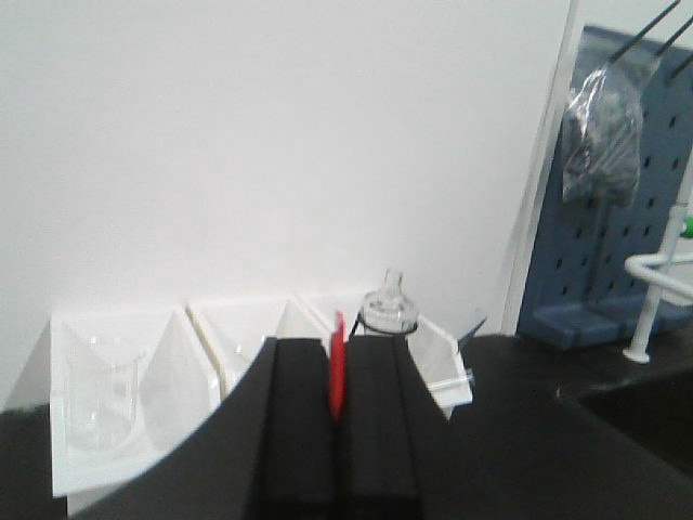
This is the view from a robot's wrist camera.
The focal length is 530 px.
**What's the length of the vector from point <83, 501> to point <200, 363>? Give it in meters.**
0.160 meters.

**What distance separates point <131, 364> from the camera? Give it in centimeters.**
66.3 centimeters.

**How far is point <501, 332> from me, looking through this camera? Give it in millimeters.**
1032 millimeters.

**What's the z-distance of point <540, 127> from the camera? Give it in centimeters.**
92.0 centimeters.

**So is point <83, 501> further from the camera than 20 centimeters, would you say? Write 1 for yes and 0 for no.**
1

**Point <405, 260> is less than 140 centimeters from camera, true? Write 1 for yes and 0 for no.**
1

